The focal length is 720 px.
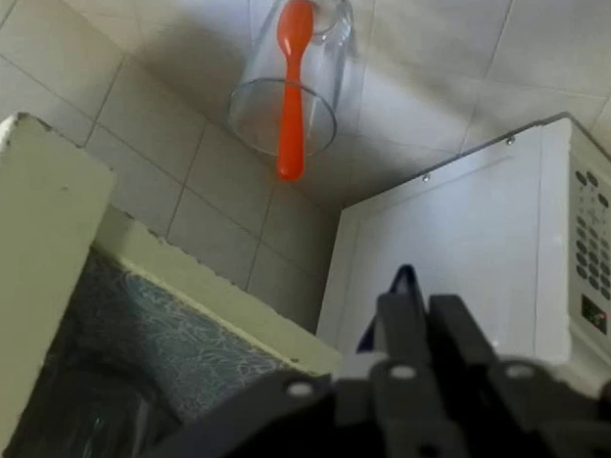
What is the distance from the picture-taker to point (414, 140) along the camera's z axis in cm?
73.6

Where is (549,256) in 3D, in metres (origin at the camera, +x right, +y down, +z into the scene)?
(0.193, 0.022, 0.574)

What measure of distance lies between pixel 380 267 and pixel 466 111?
0.568 ft

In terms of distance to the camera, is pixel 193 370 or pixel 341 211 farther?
pixel 341 211

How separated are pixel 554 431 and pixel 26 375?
0.629 feet

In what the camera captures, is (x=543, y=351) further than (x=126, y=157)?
No

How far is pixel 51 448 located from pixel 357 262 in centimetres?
44.6

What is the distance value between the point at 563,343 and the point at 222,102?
0.419 m

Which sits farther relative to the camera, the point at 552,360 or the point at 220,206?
the point at 220,206

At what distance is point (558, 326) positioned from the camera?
0.534 meters

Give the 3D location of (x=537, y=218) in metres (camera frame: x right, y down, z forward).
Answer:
(0.192, -0.008, 0.605)

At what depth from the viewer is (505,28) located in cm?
60.3

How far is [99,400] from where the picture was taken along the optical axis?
0.388 m

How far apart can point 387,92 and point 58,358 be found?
1.380ft

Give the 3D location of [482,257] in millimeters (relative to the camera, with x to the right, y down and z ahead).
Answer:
(153, 25, 627)

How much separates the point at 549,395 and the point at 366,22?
0.546 metres

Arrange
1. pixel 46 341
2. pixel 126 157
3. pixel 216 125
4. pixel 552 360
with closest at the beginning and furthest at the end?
pixel 46 341 → pixel 552 360 → pixel 126 157 → pixel 216 125

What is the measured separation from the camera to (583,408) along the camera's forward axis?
117mm

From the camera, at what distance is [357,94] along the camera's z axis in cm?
70.0

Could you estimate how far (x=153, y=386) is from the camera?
0.414m

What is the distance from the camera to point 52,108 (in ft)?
2.160

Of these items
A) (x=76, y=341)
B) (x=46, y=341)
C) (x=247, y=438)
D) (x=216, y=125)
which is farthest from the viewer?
(x=216, y=125)

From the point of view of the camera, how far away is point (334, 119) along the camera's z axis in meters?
0.678
